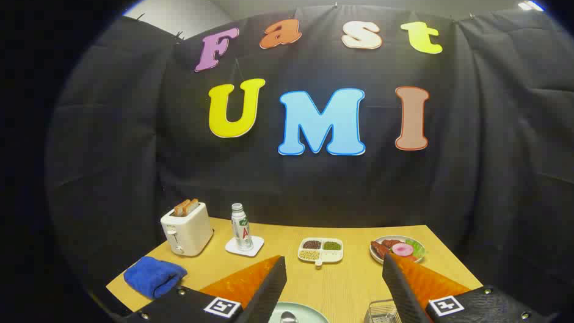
Based on this photo, what's the distance between the white tray at (320,251) and the holder at (382,320)? A rough figure will do. Say it as you would aloud.
Fourteen inches.
Point (398,135) or the holder at (382,320), farther from camera?
Point (398,135).
I need to know if the light wooden table at (345,293) is closer than 6.6 inches to the camera. (Y/N)
N.
Could you estimate how much farther the white tray at (320,251) is from the camera than point (247,290)? A rough figure will do. Say it as you would aloud.
Twenty-one inches.
I need to know which of point (381,269) and the cream toaster at (187,229) is farther from the camera.
The cream toaster at (187,229).
Give the depth of point (286,87) relative to the camera. A rough figure will do. Say it as you would aloud.
Thirty-three inches.
What's the depth to point (249,65)? A rough figure will do. Say it as you would aloud.
Thirty-five inches.
